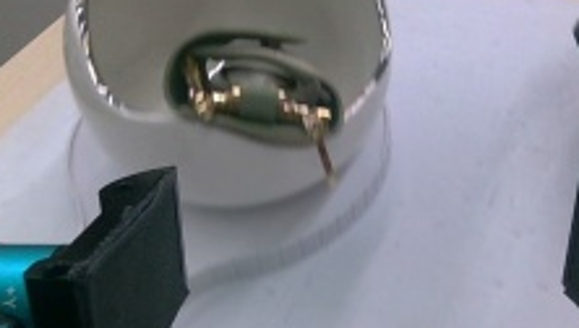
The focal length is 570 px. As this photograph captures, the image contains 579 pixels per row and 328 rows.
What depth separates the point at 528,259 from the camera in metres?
0.24

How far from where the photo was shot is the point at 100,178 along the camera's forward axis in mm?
285

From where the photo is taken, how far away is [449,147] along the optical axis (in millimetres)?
290

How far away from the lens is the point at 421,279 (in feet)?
0.79

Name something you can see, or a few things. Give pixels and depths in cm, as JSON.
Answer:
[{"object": "bowl", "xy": [230, 53], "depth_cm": 20.0}]

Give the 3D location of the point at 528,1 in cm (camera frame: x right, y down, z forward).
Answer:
(15.5, -10.5, 36.3)

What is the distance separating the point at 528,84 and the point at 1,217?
289 mm

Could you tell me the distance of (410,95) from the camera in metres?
0.32

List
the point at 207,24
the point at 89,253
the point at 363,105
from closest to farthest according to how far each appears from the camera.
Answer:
the point at 89,253 → the point at 363,105 → the point at 207,24

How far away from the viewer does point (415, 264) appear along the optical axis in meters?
0.25

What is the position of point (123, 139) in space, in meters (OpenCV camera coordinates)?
(-0.060, -0.009, 0.213)

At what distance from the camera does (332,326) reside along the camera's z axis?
0.763ft

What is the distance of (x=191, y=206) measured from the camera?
265mm

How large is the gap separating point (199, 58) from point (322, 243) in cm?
10.2

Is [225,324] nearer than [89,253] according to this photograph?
No

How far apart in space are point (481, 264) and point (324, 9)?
0.14m

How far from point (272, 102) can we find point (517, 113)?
0.17 m

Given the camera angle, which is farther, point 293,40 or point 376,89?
point 293,40
